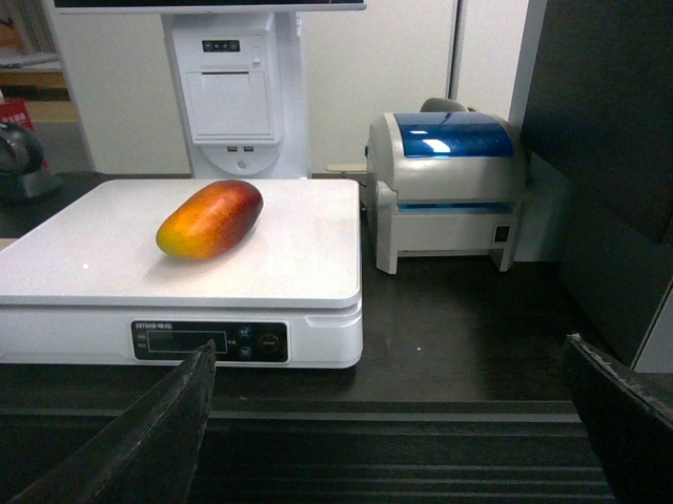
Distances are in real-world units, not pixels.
Prompt: Tell me how far it is between the point at (114, 342) and the point at (513, 455).
Response: 14.6 inches

Prompt: In the actual world, the point at (133, 272) is how far from the dark red mango seen at (211, 219)?
Response: 3.4 inches

